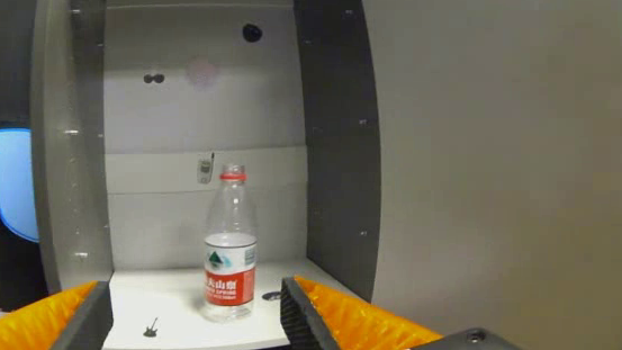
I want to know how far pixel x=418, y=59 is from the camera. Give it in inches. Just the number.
13.9

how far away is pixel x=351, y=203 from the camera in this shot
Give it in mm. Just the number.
530

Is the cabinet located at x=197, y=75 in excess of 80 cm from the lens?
no

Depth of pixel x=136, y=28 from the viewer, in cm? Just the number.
54.9

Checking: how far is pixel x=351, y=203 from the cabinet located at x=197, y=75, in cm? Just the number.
36.8

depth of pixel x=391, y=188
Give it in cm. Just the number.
42.3

